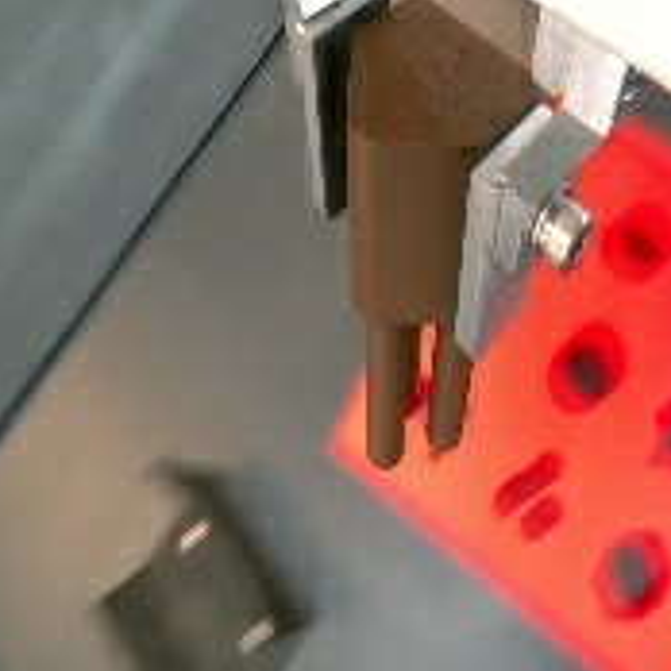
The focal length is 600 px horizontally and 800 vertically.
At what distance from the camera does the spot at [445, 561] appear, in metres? 0.409 metres.
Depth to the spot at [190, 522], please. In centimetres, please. 46.7 centimetres.
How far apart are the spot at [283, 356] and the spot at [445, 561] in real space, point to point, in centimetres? 17.0 centimetres.
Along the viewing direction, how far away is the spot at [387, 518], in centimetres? 42.7 centimetres.
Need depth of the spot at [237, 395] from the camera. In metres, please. 0.481 metres.
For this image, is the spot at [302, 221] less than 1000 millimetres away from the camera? Yes.
